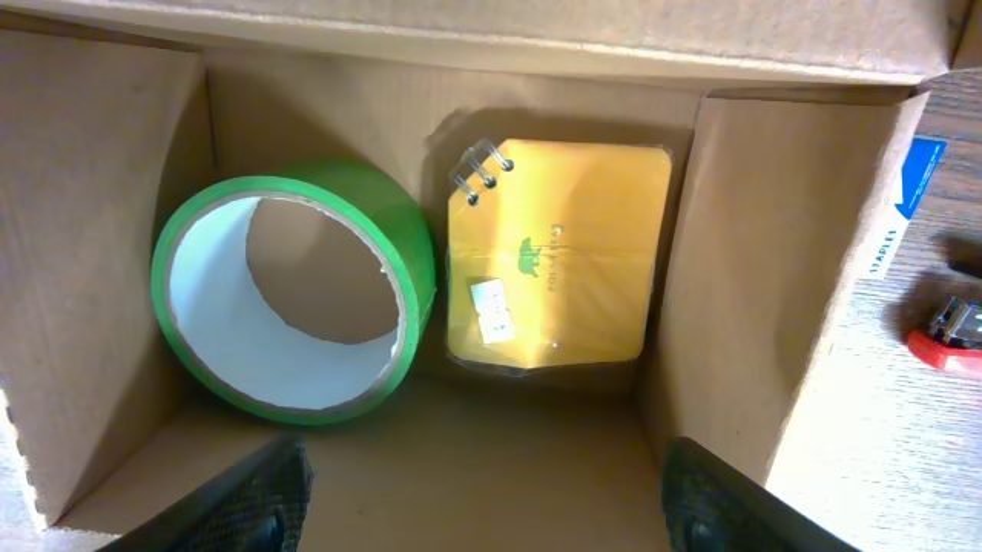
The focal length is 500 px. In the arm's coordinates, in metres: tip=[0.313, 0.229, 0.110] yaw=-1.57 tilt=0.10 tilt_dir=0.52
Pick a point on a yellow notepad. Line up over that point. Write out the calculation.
Yellow notepad: at (554, 239)
Going straight down, the gripper lands at: (499, 288)
Offset right in the image ≈ 0.020 m
Offset up in the image ≈ 0.016 m
Image right, in the arm's axes = (cos(yaw), sin(yaw)) = (cos(-1.57), sin(-1.57)) = (0.001, -1.000)
Image up, in the arm's axes = (-sin(yaw), cos(yaw)) = (1.000, 0.001)
Move = offset right * image right + offset up * image up = 0.020 * (0.001, -1.000) + 0.016 * (1.000, 0.001) = (0.016, -0.020) m
Goal = tip + move = (0.313, 0.229) + (0.016, -0.020) = (0.329, 0.209) m
Length of the move = sqrt(0.016^2 + (-0.020)^2) = 0.026 m
Lined up already (within 0.02 m)? 0.026 >= 0.02, so no
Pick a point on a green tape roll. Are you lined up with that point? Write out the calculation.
Green tape roll: at (298, 377)
Going straight down, the gripper lands at: (499, 288)
Offset right in the image ≈ -0.078 m
Offset up in the image ≈ -0.040 m
Image right, in the arm's axes = (cos(yaw), sin(yaw)) = (cos(-1.57), sin(-1.57)) = (0.001, -1.000)
Image up, in the arm's axes = (-sin(yaw), cos(yaw)) = (1.000, 0.001)
Move = offset right * image right + offset up * image up = -0.078 * (0.001, -1.000) + (-0.040) * (1.000, 0.001) = (-0.040, 0.078) m
Goal = tip + move = (0.313, 0.229) + (-0.040, 0.078) = (0.273, 0.307) m
Length of the move = sqrt((-0.040)^2 + 0.078^2) = 0.088 m
Lined up (within 0.02 m)? 0.088 >= 0.02, so no
